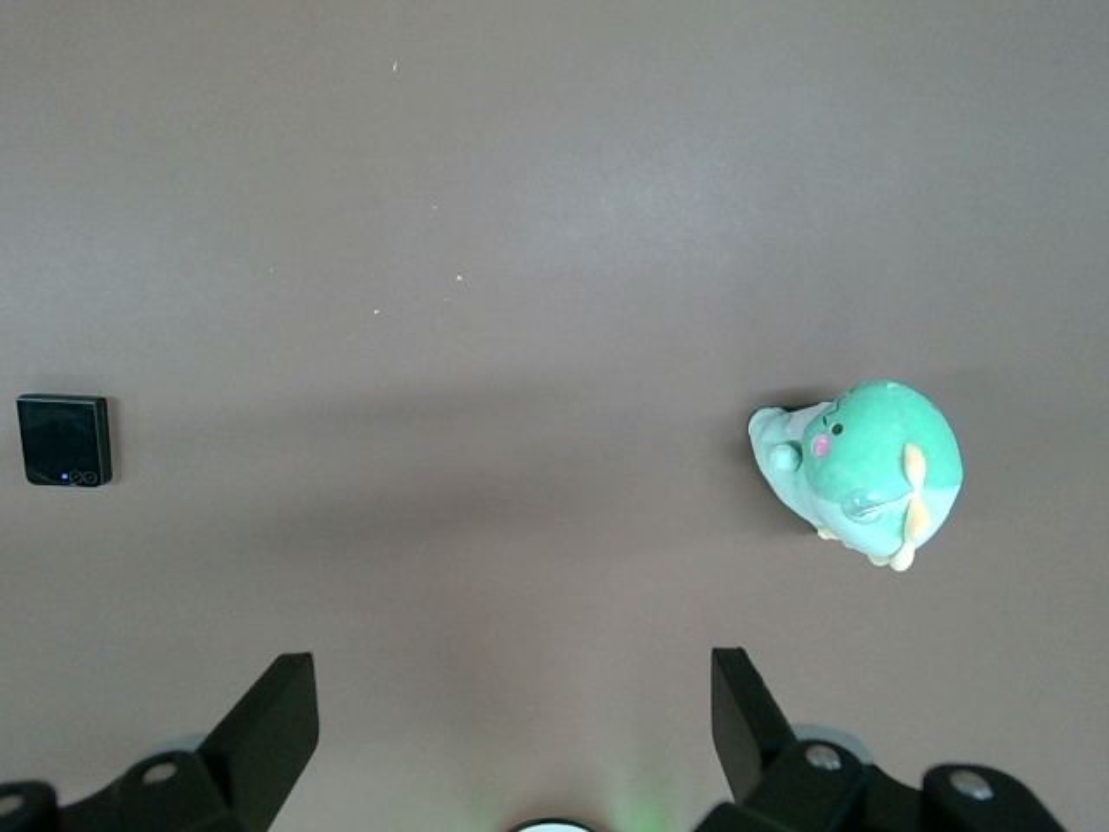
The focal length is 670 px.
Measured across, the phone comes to 3 in.
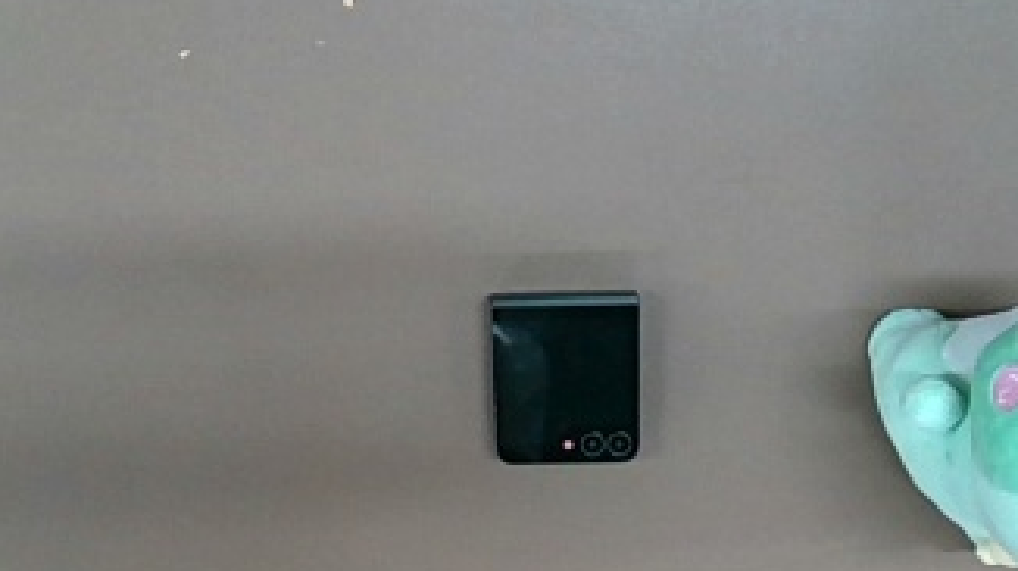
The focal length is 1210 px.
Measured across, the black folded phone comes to 3 in.
